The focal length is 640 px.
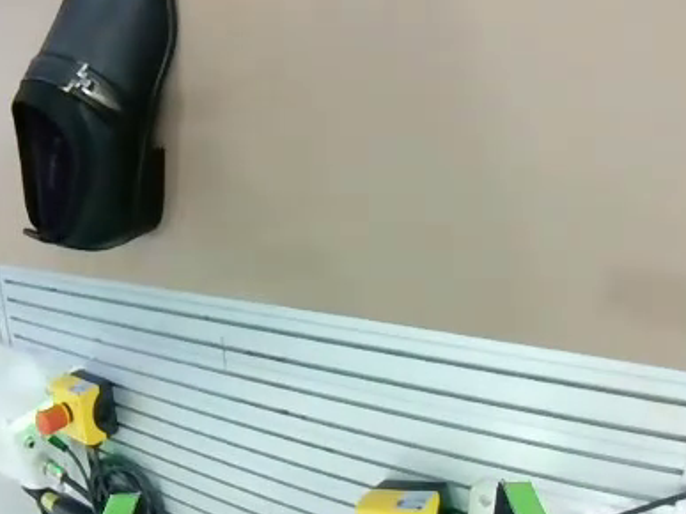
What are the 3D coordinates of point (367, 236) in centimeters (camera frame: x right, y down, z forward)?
(1.5, -1.3, 40.0)

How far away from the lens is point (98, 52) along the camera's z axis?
40.7 cm

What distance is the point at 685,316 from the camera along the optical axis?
1.010ft

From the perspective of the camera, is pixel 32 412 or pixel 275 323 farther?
pixel 32 412

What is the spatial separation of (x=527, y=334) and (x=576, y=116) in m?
0.126

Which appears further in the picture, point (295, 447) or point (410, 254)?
point (295, 447)

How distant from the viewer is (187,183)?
1.538ft

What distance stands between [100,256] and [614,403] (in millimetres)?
452

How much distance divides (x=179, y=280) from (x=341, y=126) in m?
0.191

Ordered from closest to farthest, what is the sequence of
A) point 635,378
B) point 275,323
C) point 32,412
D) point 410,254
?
point 410,254, point 635,378, point 275,323, point 32,412

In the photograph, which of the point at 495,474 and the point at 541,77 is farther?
the point at 495,474

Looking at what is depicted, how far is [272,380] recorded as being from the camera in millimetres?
658

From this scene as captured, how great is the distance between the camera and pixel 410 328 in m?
0.557

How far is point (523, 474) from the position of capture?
0.524 m

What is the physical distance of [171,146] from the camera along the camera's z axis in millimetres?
469

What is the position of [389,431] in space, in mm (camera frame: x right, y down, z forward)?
(44, 164, 594)

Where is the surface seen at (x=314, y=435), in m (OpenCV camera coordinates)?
(-0.029, 0.183, 0.646)

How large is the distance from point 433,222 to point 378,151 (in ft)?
0.176

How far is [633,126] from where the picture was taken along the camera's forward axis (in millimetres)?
303

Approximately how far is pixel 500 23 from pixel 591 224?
0.117m

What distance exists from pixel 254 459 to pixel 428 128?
1.574ft

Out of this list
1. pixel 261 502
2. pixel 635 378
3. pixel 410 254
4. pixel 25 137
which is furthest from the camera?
pixel 261 502

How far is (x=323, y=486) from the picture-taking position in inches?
25.79
